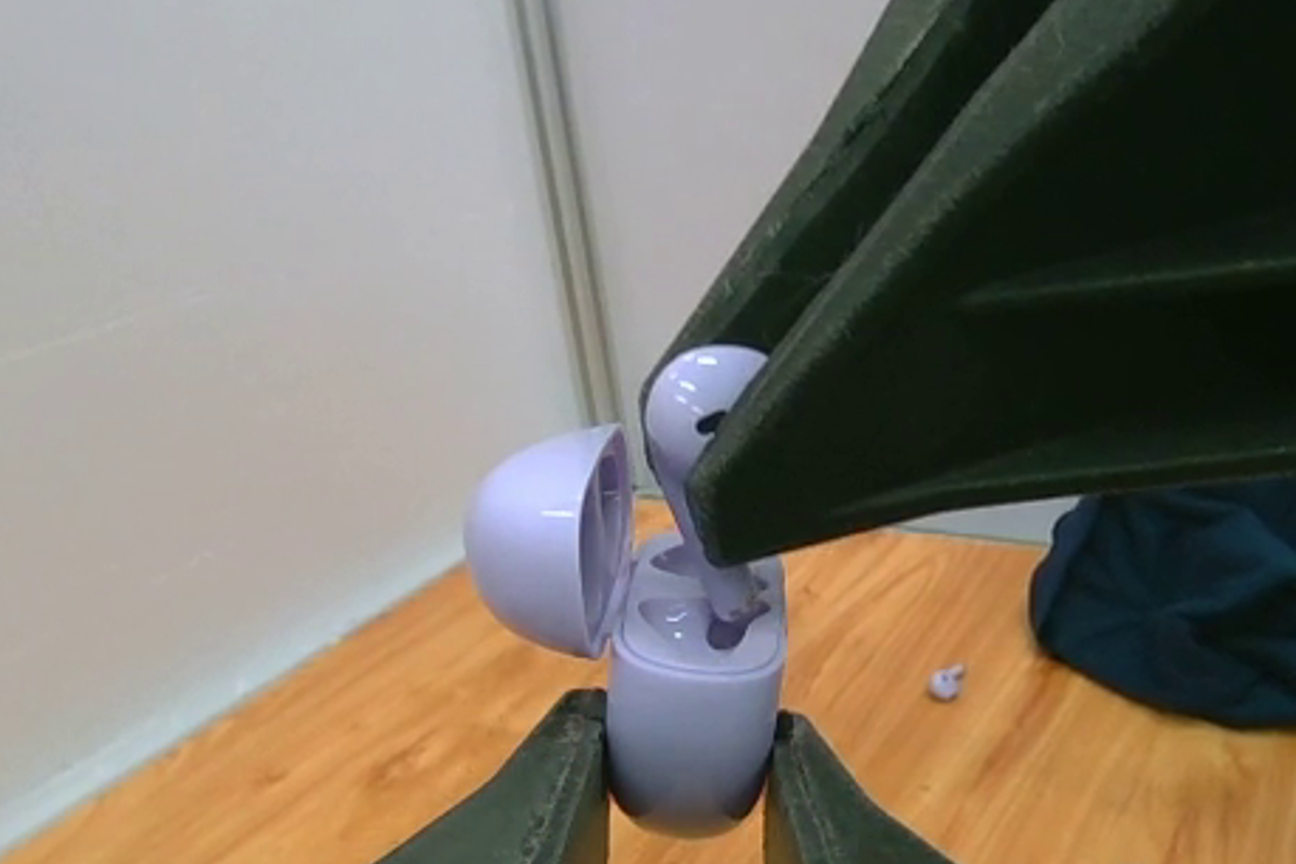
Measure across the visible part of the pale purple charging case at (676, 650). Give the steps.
True size ≈ 4.7 cm
Edge pixels: (541, 443), (761, 778)
Size in the image = √((761 - 541)² + (778 - 443)²) = 401 px
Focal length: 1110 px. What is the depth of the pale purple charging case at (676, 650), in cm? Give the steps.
Depth = focal length × true size / size in the image = 1110 × 4.7 / 401 = 13.0 cm
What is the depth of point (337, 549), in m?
0.79
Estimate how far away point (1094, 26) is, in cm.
10.1
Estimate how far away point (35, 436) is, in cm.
60.3
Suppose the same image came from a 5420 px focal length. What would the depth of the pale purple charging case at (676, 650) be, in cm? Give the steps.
Depth = focal length × true size / size in the image = 5420 × 4.7 / 401 = 63.5 cm
